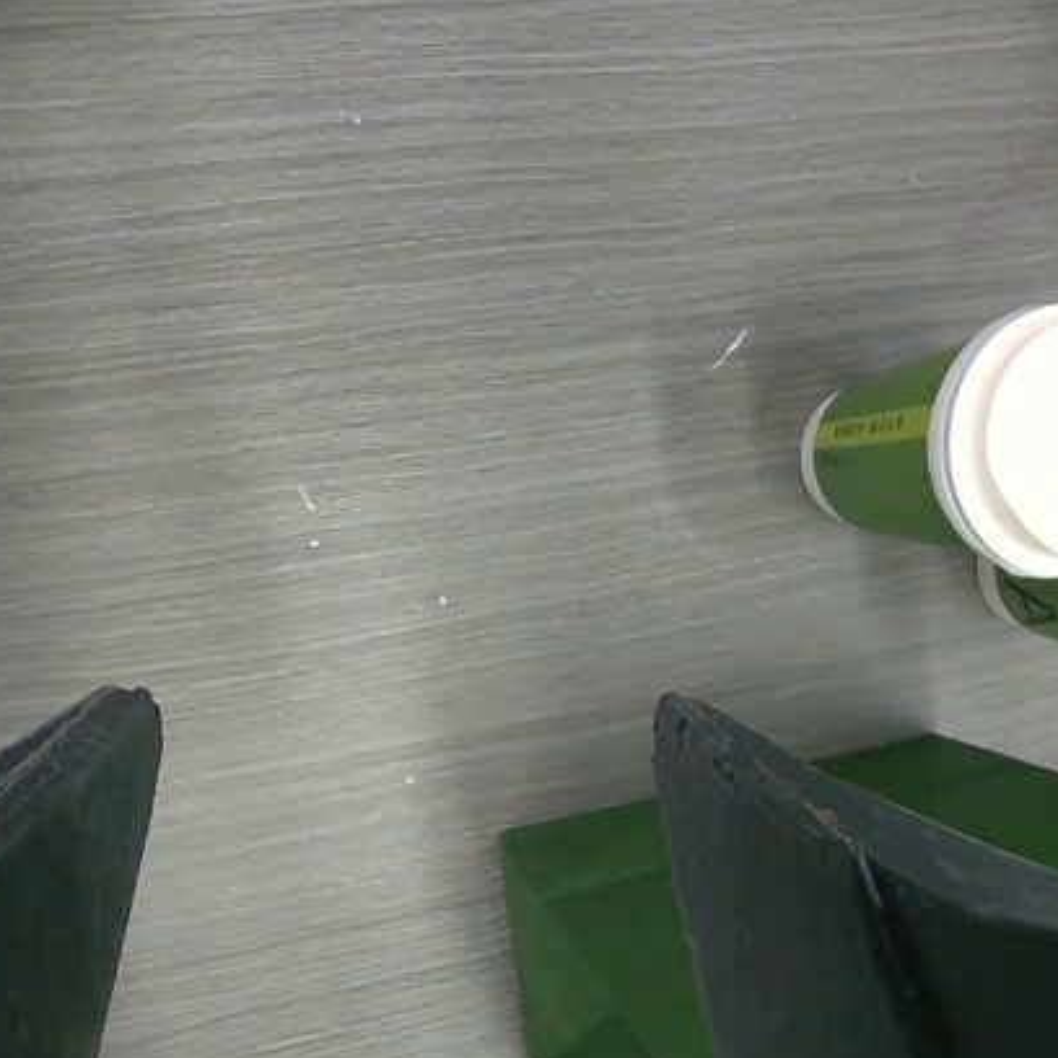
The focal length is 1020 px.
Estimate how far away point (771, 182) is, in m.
0.42
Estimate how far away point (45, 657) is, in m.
0.38
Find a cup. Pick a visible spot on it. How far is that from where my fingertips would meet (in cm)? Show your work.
Where the fingertips would meet: at (402, 706), depth ≈ 14.9 cm
Cup: at (1030, 447), depth ≈ 31.8 cm
Ahead = object depth − fingertip depth = 31.8 − 14.9 = 16.9 cm
Right of the fingertips ≈ 19.4 cm
Down from the fingertips ≈ -6.0 cm
Distance = √(ahead² + right² + down²) = √(16.9² + 19.4² + (-6.0)²) = 26.4 cm
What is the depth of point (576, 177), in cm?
40.4
